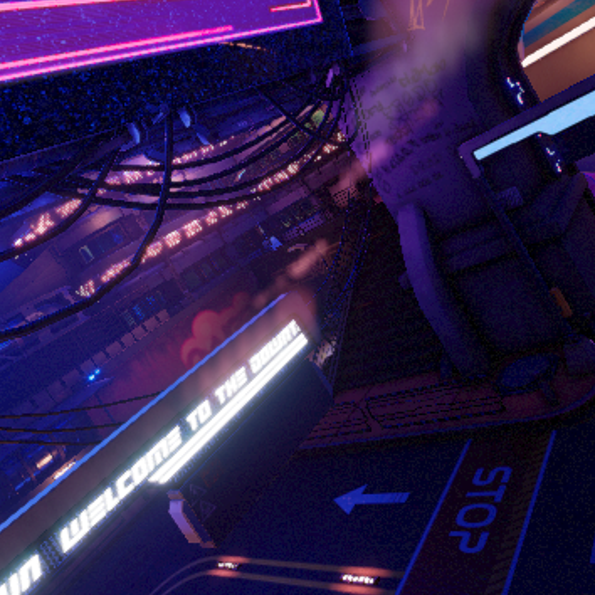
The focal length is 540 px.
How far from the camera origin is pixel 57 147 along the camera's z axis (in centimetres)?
829

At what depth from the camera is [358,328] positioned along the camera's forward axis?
25425 mm

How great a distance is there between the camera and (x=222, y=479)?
21.8 ft

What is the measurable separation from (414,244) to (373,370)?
7.48 metres

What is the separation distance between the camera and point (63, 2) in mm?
7244

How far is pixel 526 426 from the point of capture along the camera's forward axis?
14894 millimetres

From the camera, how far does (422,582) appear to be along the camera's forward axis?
1262 centimetres

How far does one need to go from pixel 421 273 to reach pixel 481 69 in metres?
6.84

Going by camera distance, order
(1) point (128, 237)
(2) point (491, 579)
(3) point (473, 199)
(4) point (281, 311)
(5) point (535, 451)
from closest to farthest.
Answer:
(4) point (281, 311) < (2) point (491, 579) < (5) point (535, 451) < (3) point (473, 199) < (1) point (128, 237)

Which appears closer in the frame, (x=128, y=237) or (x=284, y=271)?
(x=128, y=237)

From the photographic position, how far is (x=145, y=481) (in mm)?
6122

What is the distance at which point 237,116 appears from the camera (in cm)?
1171

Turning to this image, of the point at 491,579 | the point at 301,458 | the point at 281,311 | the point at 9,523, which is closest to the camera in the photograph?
the point at 9,523

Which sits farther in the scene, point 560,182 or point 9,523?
point 560,182

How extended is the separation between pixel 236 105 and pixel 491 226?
8941 mm

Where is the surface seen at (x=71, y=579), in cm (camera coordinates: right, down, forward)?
(-882, 1086, 2392)

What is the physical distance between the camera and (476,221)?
56.2ft

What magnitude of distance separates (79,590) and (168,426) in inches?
796

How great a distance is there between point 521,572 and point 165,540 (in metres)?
15.0

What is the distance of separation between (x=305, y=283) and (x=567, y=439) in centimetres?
2346

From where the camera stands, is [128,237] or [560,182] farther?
[128,237]

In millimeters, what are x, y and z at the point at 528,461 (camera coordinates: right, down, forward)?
(5794, 3968, 13765)

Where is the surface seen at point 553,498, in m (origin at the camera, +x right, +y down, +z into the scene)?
(5.70, 4.33, 12.29)
